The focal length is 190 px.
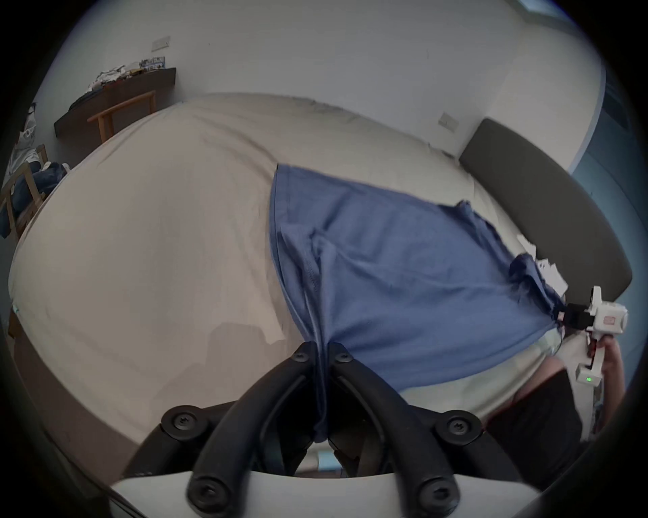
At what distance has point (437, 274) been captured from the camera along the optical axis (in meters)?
0.224

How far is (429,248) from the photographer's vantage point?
0.842ft

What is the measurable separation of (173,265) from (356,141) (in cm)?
62.9

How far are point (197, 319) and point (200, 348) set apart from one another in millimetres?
28

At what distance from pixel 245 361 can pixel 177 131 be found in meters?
0.632

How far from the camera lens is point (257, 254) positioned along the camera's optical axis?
0.209 metres

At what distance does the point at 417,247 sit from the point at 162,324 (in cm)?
32.1

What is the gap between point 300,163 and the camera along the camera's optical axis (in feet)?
1.182

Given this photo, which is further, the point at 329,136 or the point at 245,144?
the point at 329,136

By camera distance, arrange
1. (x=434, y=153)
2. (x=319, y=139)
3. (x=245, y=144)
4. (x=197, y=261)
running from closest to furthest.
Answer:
(x=197, y=261)
(x=245, y=144)
(x=319, y=139)
(x=434, y=153)

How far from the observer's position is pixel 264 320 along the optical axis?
0.551ft

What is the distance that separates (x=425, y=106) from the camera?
36.74 inches

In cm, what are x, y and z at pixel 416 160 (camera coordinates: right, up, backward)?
(37.5, 40.6, -65.7)

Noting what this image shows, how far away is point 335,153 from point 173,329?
1.609ft

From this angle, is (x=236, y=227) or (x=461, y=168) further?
(x=461, y=168)

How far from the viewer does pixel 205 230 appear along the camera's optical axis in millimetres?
208

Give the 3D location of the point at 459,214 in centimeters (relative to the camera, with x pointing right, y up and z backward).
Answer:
(29.8, 10.0, -34.9)

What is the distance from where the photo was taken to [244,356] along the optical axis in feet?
0.471

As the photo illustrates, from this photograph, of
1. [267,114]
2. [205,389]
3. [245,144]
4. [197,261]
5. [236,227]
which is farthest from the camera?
[267,114]

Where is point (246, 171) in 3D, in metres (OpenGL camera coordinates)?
(-0.138, 0.157, -0.300)

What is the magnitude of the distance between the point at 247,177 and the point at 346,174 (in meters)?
0.203

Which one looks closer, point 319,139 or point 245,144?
point 245,144

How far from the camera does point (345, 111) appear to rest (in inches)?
37.24
